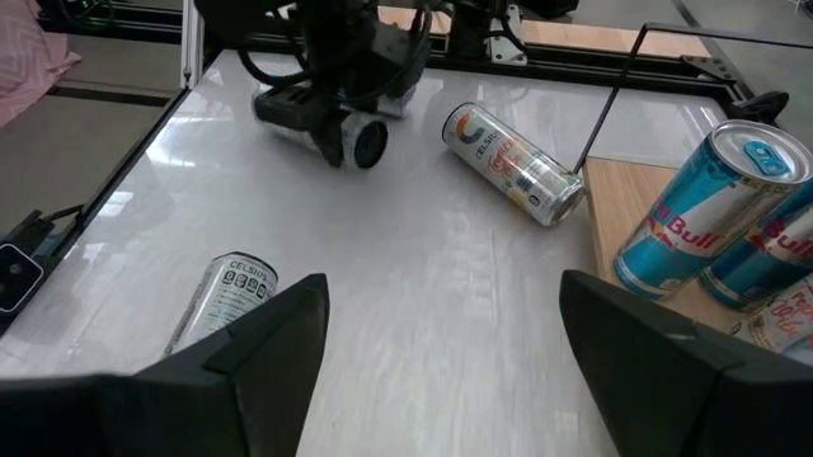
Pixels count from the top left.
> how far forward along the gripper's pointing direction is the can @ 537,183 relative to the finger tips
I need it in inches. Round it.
11in
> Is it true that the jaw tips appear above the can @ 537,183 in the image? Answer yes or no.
No
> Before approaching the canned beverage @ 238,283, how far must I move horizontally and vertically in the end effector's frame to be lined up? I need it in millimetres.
132mm left, then 89mm down
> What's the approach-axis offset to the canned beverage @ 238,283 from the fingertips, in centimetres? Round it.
17cm
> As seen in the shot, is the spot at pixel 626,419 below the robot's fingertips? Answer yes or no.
Yes
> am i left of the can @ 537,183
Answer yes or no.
Yes
